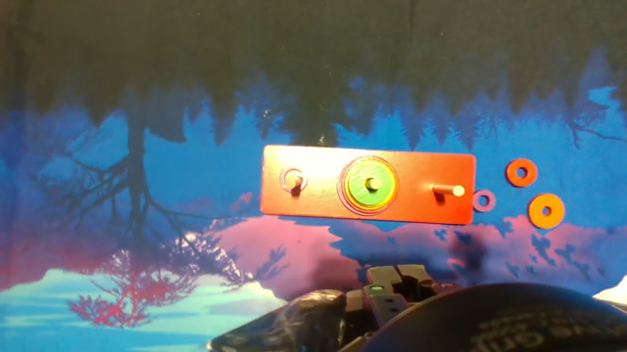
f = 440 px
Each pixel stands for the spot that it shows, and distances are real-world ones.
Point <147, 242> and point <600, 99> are 41 cm apart.
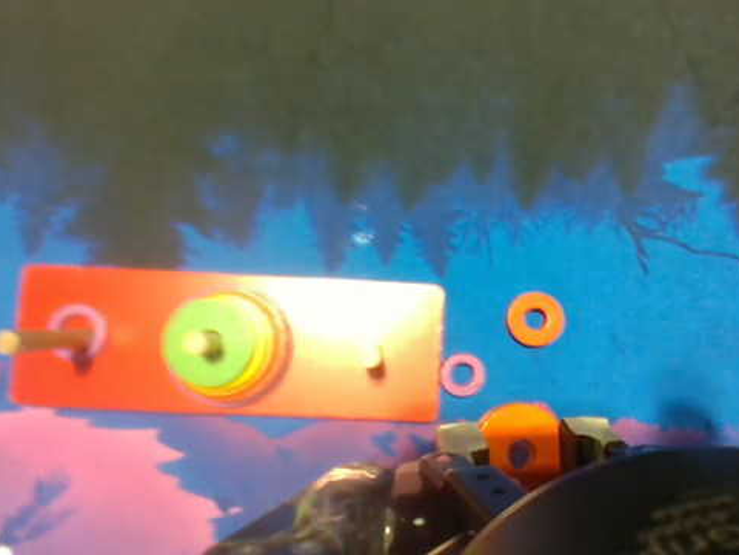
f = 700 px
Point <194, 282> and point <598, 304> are 18 cm apart.
